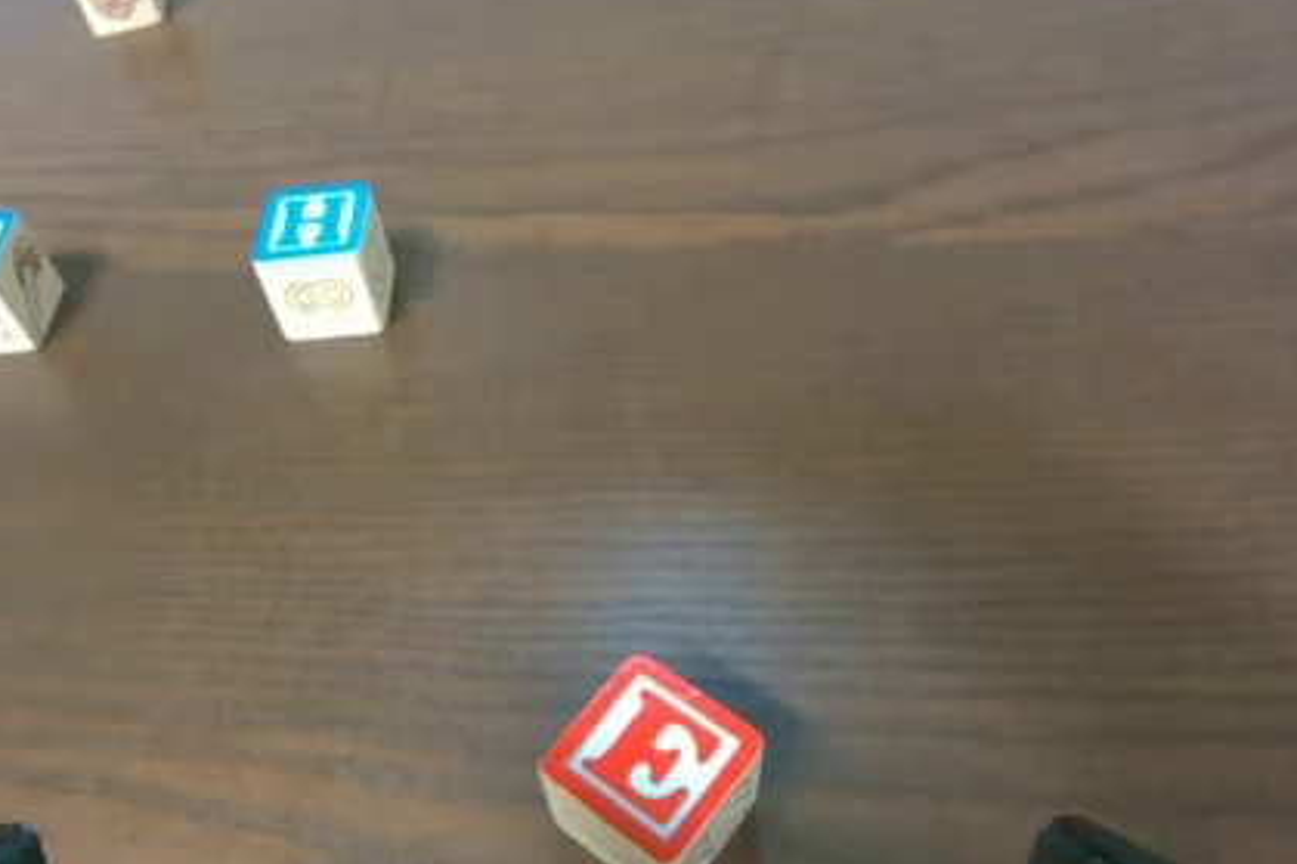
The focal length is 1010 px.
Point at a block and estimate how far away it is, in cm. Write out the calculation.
Position in the image: (323, 258)
Opposite edges: (313, 188), (334, 335)
Size in the image = sqrt((334 - 313)**2 + (335 - 188)**2) = 148 px
Real size ~ 4.1 cm
Depth = focal length * real size / size in the image = 1010 * 4.1 / 148 = 28.0 cm
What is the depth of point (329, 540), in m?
0.25
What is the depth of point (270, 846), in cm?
21.0
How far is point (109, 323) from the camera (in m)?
0.31
